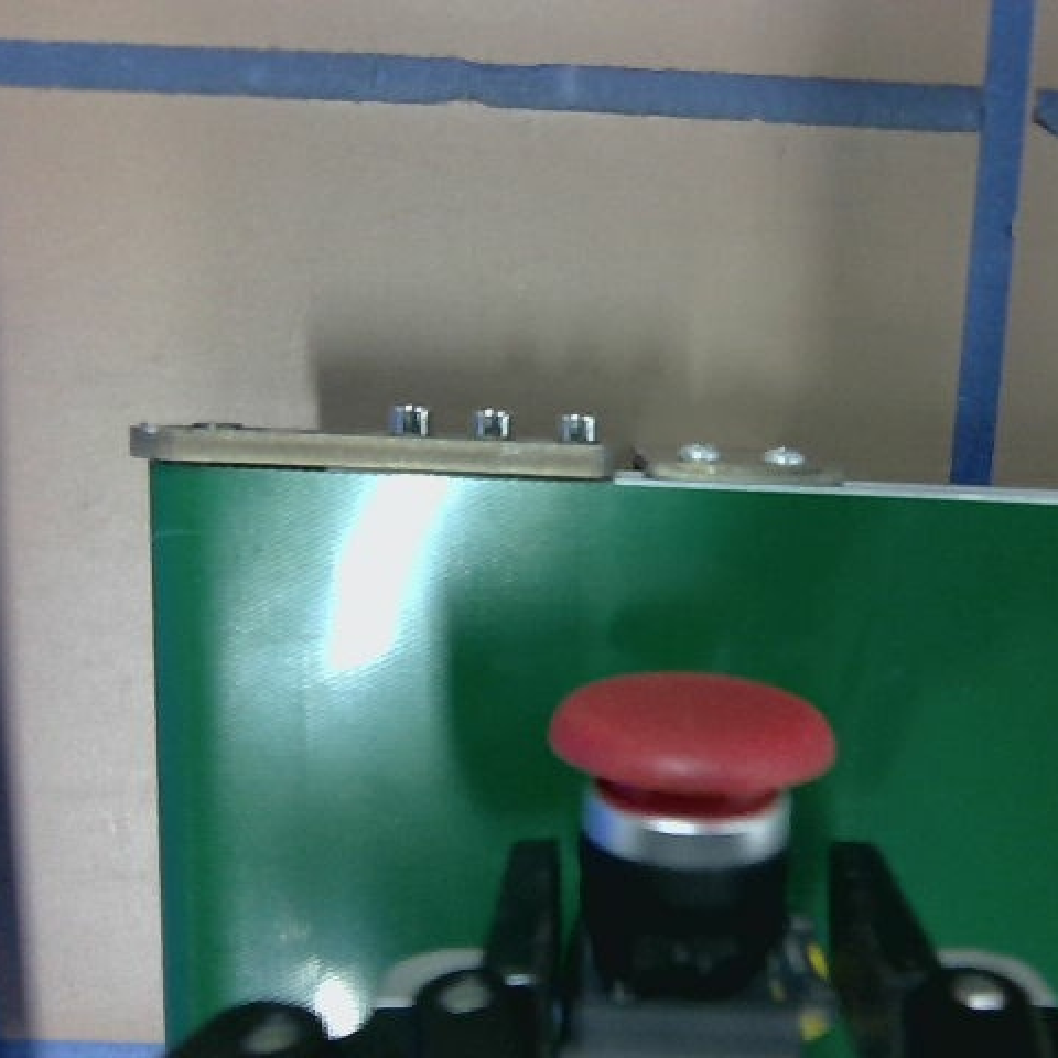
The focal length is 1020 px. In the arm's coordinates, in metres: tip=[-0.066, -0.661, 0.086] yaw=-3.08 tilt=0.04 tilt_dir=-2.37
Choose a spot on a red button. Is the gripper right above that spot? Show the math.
Red button: pixel (691, 761)
Where the gripper would land: (708, 899)
Offset right in the picture: about -0.004 m
Offset up in the picture: about 0.028 m
Picture right, in the arm's axes = (cos(yaw), sin(yaw)) = (cos(-3.08), sin(-3.08)) = (-0.998, -0.062)
Picture up, in the arm's axes = (-sin(yaw), cos(yaw)) = (0.062, -0.998)
Move = offset right * picture right + offset up * picture up = -0.004 * (-0.998, -0.062) + 0.028 * (0.062, -0.998) = (0.006, -0.028) m
Goal = tip + move = (-0.066, -0.661) + (0.006, -0.028) = (-0.060, -0.689) m
Distance to move = sqrt(0.006^2 + (-0.028)^2) = 0.029 m
Lined up (within 0.02 m)? 0.029 >= 0.02, so no
